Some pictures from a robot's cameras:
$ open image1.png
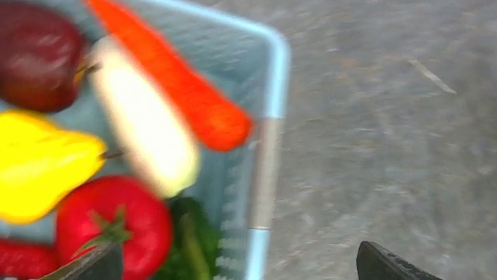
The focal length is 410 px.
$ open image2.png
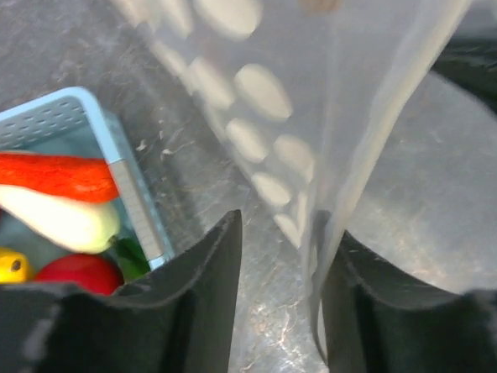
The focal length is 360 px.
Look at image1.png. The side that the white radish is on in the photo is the left.
